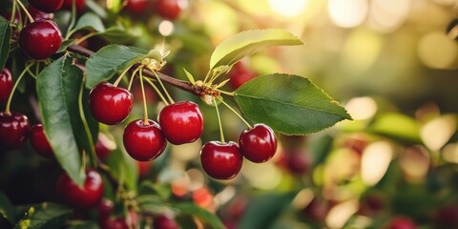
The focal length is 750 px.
Longest visible extent of the cluster of cherry at 178,132? Tell me briefly. Answer: The length of the cluster of cherry at 178,132 is about 0.088 meters.
Please tell me the depth of the green leaf at 62,113 as seen from the camera. Tell me briefly. Answer: The distance between the lens and the green leaf at 62,113 is 0.327 meters.
Depth reading at the cluster of cherry at 178,132? Tell me briefly. Answer: The distance between the lens and the cluster of cherry at 178,132 is 0.350 meters.
Find the depth of the cherry stem at 144,99. Tell me briefly. Answer: The depth of the cherry stem at 144,99 is 0.356 meters.
